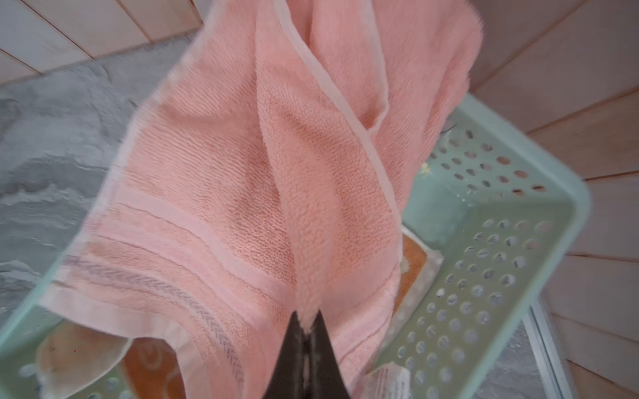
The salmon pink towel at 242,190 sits 14.6 cm from the camera.
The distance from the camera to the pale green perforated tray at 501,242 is 17.2 cm.
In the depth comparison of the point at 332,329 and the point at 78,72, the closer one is the point at 332,329.
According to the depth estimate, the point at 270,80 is 12.4 cm from the camera.
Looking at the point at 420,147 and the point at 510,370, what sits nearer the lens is the point at 420,147.
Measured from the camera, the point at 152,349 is 20.3 cm away.
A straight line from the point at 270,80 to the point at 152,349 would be 23.9 cm long.
